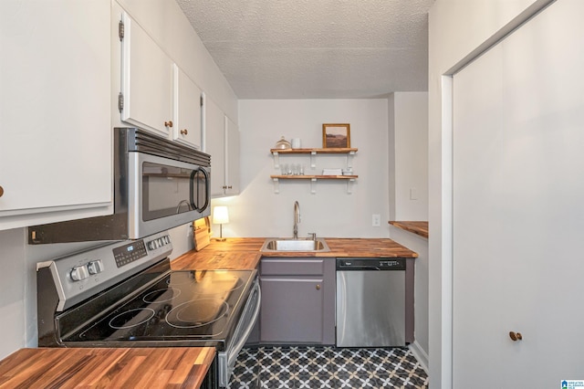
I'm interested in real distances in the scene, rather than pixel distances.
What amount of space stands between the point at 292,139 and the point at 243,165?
625 mm

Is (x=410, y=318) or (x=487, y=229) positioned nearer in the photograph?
(x=487, y=229)

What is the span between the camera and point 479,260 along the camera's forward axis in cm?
120

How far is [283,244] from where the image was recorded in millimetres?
2822

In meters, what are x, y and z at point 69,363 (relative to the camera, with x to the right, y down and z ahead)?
(-0.69, 0.53, 0.82)

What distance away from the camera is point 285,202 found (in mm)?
2957

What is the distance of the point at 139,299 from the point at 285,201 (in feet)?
6.07

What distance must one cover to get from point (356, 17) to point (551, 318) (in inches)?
65.9

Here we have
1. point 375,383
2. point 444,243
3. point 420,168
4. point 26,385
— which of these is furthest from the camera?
point 420,168

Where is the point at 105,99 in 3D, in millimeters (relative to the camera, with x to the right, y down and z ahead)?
(-596, -302, 844)

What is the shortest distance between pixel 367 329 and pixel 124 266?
1955mm

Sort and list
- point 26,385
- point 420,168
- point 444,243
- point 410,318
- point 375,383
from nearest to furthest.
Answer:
point 26,385 < point 444,243 < point 375,383 < point 410,318 < point 420,168

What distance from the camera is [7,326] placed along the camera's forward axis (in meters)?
0.84

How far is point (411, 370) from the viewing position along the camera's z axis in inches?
79.5

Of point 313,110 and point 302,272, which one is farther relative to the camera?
point 313,110

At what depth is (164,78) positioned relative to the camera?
1263 mm

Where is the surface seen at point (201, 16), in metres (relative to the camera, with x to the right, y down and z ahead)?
(-0.54, -1.05, 1.56)

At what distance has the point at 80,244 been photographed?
1108mm

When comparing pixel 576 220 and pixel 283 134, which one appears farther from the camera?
pixel 283 134

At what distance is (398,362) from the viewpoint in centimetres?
211

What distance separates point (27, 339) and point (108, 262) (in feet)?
1.05

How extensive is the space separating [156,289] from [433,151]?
170 centimetres

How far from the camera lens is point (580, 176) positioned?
78cm
